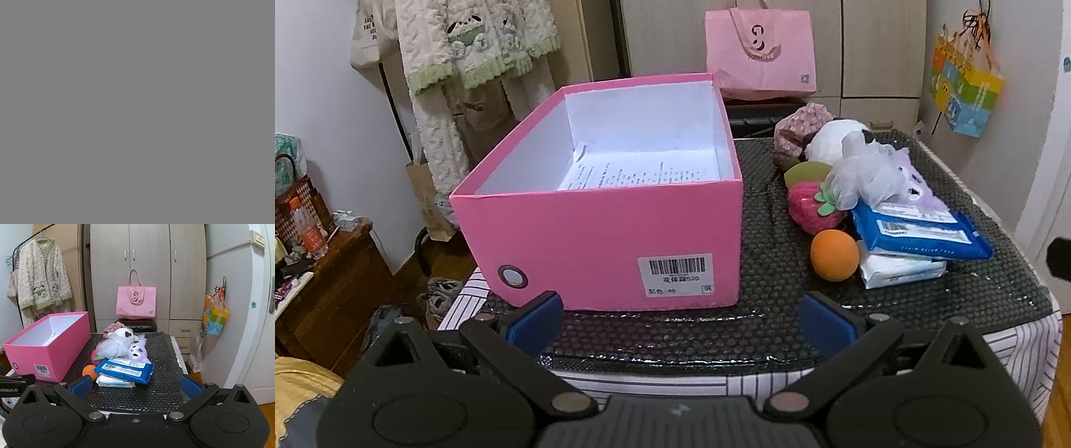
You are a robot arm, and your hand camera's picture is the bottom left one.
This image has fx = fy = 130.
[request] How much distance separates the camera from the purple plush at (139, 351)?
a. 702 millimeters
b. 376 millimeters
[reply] b
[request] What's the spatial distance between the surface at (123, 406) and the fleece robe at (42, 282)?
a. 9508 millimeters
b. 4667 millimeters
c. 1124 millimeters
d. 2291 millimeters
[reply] c
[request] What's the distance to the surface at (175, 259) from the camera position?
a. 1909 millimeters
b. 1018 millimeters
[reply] b
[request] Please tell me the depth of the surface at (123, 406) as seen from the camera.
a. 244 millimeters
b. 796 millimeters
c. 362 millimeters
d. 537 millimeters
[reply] a
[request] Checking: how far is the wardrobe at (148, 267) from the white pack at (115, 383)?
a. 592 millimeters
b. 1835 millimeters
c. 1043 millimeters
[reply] c
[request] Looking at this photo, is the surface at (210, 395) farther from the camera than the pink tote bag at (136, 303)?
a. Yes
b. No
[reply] b
